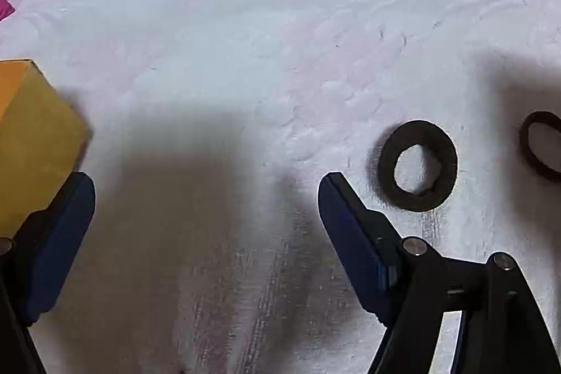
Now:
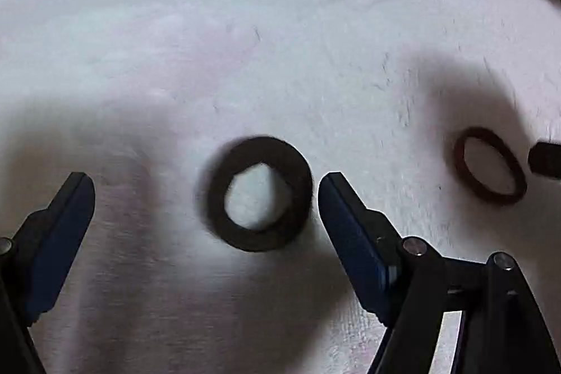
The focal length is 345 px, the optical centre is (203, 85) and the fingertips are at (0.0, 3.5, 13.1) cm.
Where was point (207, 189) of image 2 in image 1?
[377, 163]
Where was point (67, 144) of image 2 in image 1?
[250, 126]
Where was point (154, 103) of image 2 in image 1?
[325, 93]
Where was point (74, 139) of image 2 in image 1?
[255, 122]
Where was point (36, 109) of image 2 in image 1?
[216, 97]
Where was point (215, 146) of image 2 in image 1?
[381, 128]
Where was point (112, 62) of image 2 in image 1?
[281, 57]
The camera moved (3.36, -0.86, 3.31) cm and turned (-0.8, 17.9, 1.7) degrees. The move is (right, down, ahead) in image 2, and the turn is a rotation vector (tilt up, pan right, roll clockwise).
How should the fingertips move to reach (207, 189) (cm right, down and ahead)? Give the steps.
Match in image 1: (377, 163)
Lens distortion: too large to triangulate
Depth by eye ≈ 13.7 cm
Right of the camera ≈ 0.2 cm
Down from the camera ≈ 4.3 cm
From the fingertips = (right, down, depth) - fingertips = (0.2, 4.3, 13.7) - (0.0, 3.5, 13.1) = (0.2, 0.8, 0.6) cm
If I closed now, would that point be between the fingertips? yes
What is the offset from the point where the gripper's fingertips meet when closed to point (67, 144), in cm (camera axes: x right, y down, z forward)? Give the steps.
Match in image 1: (250, 126)
Lens distortion: too large to triangulate
Depth by eye ≈ 15.5 cm
Right of the camera ≈ -6.5 cm
Down from the camera ≈ 2.8 cm
From the fingertips = (right, down, depth) - fingertips = (-6.5, 2.8, 15.5) - (0.0, 3.5, 13.1) = (-6.5, -0.7, 2.4) cm
If I closed now, would that point be between the fingertips? no
